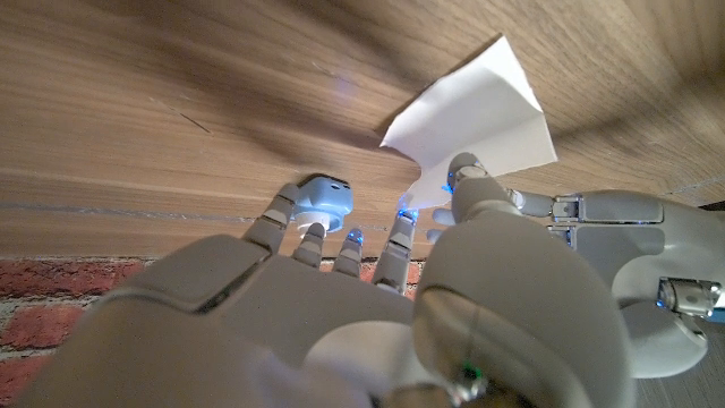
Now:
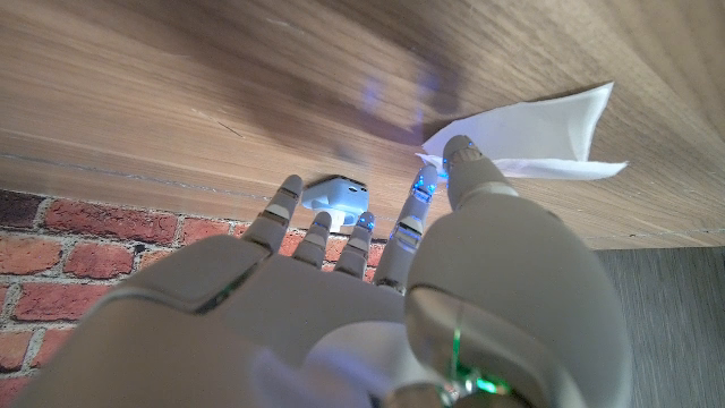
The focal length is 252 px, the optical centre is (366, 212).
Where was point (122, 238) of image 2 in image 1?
[77, 294]
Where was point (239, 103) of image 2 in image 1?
[203, 82]
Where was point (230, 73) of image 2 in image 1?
[190, 38]
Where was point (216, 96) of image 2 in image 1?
[177, 76]
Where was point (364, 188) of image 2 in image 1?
[347, 186]
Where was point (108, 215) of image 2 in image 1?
[59, 271]
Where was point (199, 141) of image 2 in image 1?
[162, 145]
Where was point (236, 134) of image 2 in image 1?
[202, 129]
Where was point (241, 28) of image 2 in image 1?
out of view
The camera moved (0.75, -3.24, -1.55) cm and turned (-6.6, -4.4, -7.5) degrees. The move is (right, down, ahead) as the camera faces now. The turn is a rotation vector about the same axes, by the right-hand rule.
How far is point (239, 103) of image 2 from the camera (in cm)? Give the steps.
In image 1: (203, 82)
Lens distortion: small, but non-square pixels can throw off triangulation
Depth by eye ≈ 15.3 cm
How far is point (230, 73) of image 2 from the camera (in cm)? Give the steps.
In image 1: (190, 38)
Lens distortion: small, but non-square pixels can throw off triangulation
Depth by eye ≈ 12.9 cm
